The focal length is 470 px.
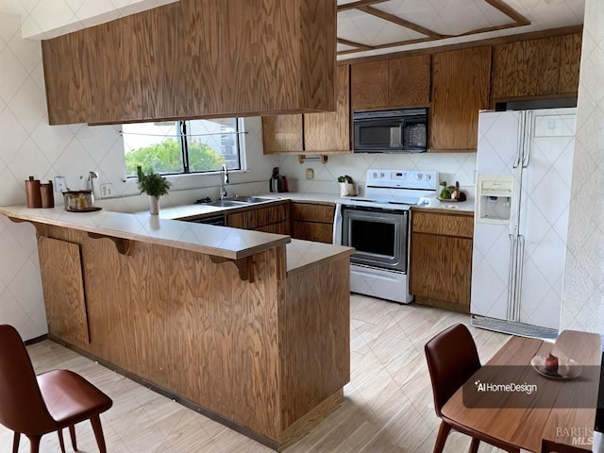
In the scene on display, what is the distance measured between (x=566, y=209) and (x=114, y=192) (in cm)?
342

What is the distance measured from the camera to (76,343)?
11.0 feet

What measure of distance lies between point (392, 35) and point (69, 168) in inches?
105

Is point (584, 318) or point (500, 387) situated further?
point (584, 318)

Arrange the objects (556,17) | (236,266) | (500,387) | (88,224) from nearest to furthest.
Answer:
(500,387)
(236,266)
(88,224)
(556,17)

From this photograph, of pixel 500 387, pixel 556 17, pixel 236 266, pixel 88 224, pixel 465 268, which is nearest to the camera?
pixel 500 387

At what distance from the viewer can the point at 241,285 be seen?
89.0 inches

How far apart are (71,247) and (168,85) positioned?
55.9 inches

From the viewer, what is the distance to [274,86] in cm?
199

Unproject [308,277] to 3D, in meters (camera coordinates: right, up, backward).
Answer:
(0.03, -0.26, -2.32)

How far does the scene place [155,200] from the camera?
10.9ft

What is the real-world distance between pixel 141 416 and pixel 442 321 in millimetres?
2418

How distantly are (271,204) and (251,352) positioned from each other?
8.36 feet

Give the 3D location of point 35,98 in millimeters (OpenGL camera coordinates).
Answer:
(-1887, 905, -3311)

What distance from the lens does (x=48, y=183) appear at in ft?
10.7

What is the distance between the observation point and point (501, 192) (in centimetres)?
349

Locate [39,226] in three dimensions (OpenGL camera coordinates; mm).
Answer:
(-1894, -3, -3371)

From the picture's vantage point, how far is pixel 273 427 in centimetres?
225

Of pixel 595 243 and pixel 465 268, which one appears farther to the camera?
pixel 465 268

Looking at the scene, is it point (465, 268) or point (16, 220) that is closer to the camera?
point (16, 220)

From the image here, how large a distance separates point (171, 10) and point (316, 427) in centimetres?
225

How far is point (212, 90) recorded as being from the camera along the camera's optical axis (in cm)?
222

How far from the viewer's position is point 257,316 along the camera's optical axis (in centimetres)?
222
